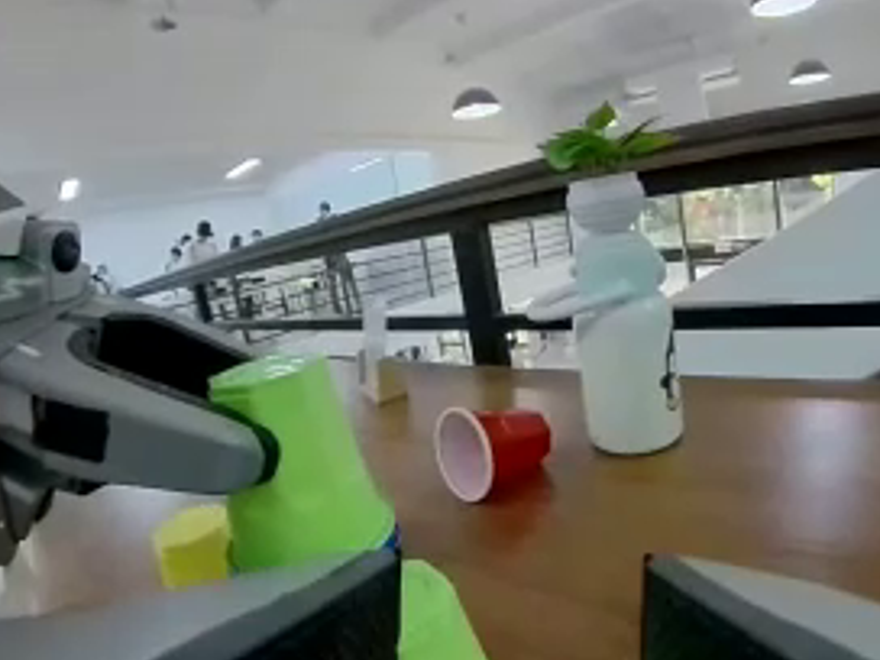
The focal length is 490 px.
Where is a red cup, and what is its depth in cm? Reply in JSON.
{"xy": [483, 451], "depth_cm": 37.5}
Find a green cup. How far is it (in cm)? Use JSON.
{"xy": [318, 509], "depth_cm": 16.4}
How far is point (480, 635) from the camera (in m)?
0.234
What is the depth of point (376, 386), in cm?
64.7
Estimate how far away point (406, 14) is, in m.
4.688
